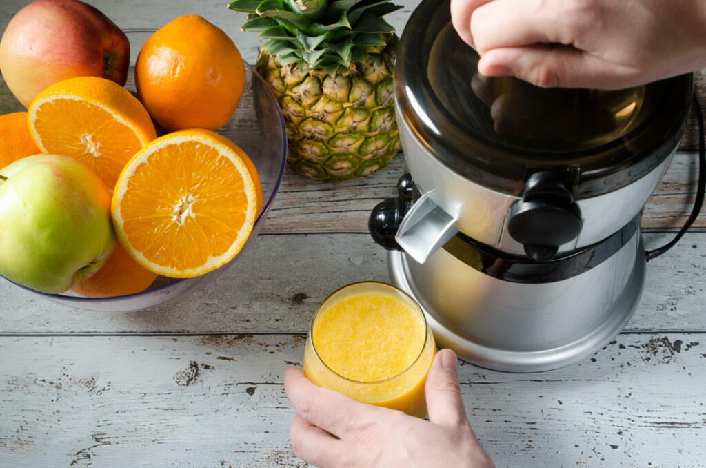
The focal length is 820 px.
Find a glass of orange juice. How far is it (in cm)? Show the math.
Location: (372, 346)
Opposite edges: (321, 304), (425, 404)
Apparent size = sqrt((425 - 321)^2 + (404 - 304)^2) = 144 px
True size: about 9.1 cm
Depth = focal length * true size / apparent size = 820 * 9.1 / 144 = 51.8 cm
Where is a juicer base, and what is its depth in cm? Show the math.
Location: (527, 357)
Opposite edges: (428, 321), (622, 327)
Apparent size = sqrt((622 - 428)^2 + (327 - 321)^2) = 194 px
True size: about 13.0 cm
Depth = focal length * true size / apparent size = 820 * 13.0 / 194 = 54.9 cm
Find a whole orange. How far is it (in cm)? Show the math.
Location: (189, 76)
Opposite edges: (177, 18), (201, 128)
Apparent size = sqrt((201 - 177)^2 + (128 - 18)^2) = 113 px
True size: about 7.4 cm
Depth = focal length * true size / apparent size = 820 * 7.4 / 113 = 53.7 cm
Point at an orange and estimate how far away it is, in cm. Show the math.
Location: (186, 203)
Opposite edges: (128, 252), (244, 153)
Apparent size = sqrt((244 - 128)^2 + (252 - 153)^2) = 153 px
True size: about 9.4 cm
Depth = focal length * true size / apparent size = 820 * 9.4 / 153 = 50.4 cm
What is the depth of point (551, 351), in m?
0.542
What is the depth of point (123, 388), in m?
0.558
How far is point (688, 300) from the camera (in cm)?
57.6
